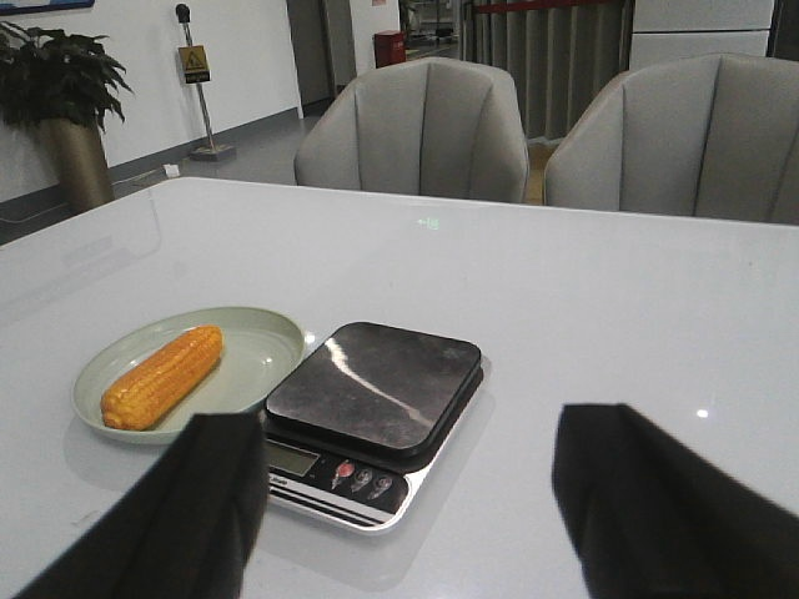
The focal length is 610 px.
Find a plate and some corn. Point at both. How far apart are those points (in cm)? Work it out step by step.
Plate: pixel (265, 343), depth ≈ 59.9 cm
Corn: pixel (154, 387), depth ≈ 49.5 cm
Offset in the image plane ≈ 7.1 cm
Depth offset = 59.9 - 49.5 = 10.4 cm
Distance = sqrt(offset in the image plane^2 + depth offset^2) = sqrt(7.1^2 + 10.4^2) = 12.6 cm
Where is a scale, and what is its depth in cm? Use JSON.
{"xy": [358, 423], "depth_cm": 43.7}
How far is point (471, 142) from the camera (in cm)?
122.3
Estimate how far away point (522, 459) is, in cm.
44.5
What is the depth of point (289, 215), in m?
0.966
